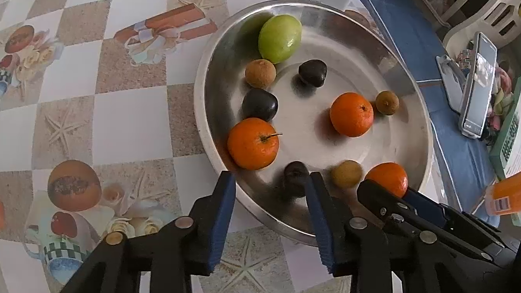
If you stood behind the camera looking the way it points, which hand would be on the side of the stand located at (452,85): left or right?
A: right B: left

A: right

If the robot kept only the left half of the image, would the part of the stand located at (452,85) still be visible?
A: no B: yes

A: no

Suppose the picture is drawn on a screen starting at its top row. Which shows up first, the dark plum located at (295,178) or the green fruit located at (279,38)?
A: the green fruit B: the dark plum

A: the green fruit

